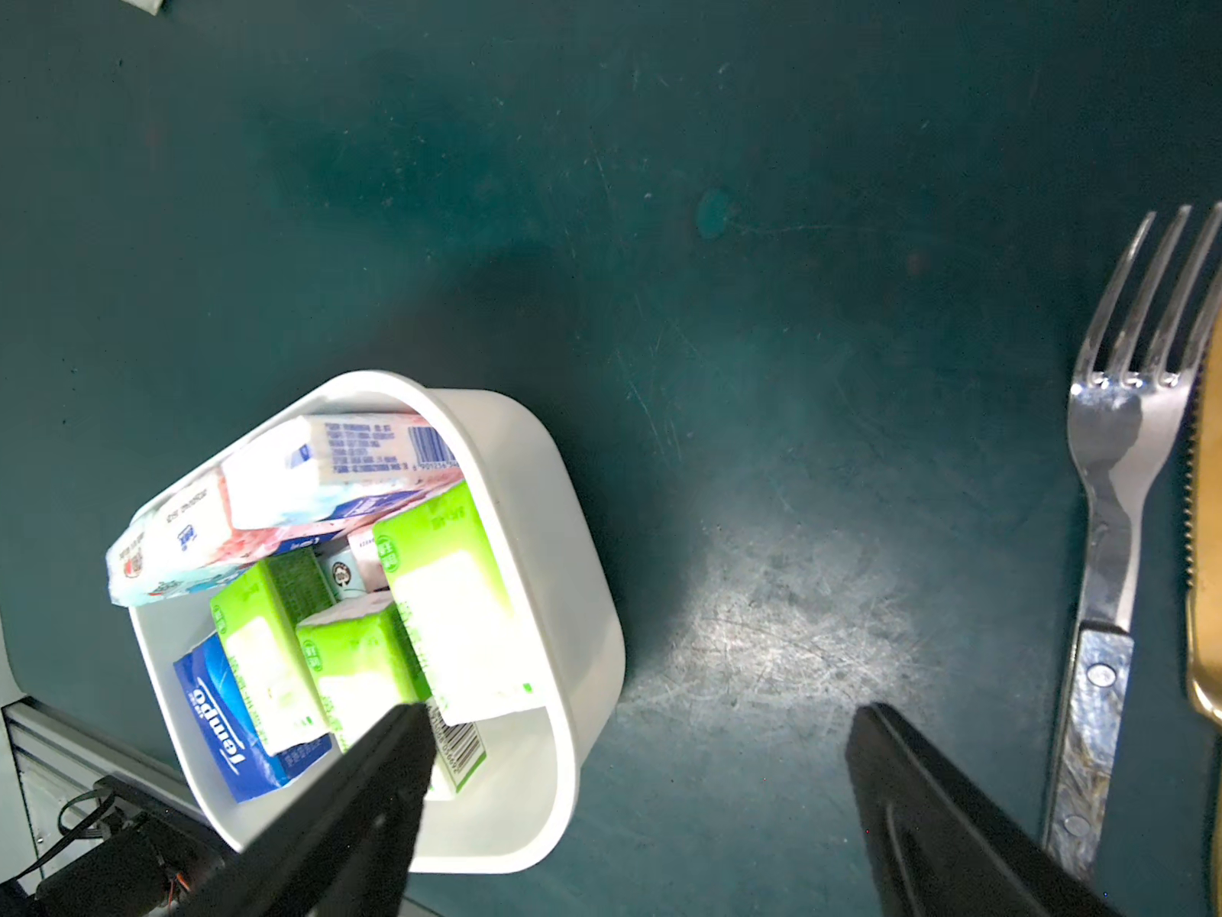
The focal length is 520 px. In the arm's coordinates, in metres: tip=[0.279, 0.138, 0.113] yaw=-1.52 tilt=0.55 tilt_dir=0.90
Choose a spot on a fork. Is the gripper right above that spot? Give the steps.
Fork: at (1123, 414)
Where the gripper would land: (754, 567)
Error right in the picture ≈ 0.099 m
Error up in the picture ≈ 0.055 m
Picture right, in the arm's axes = (cos(yaw), sin(yaw)) = (cos(-1.52), sin(-1.52)) = (0.051, -0.999)
Picture up, in the arm's axes = (-sin(yaw), cos(yaw)) = (0.999, 0.051)
Move = error right × picture right + error up × picture up = 0.099 × (0.051, -0.999) + 0.055 × (0.999, 0.051) = (0.060, -0.096) m
Target = tip + move = (0.279, 0.138) + (0.060, -0.096) = (0.339, 0.042) m
Distance to move = √(0.060² + (-0.096)²) = 0.113 m
Lined up (within 0.02 m)? 0.113 ≥ 0.02, so no
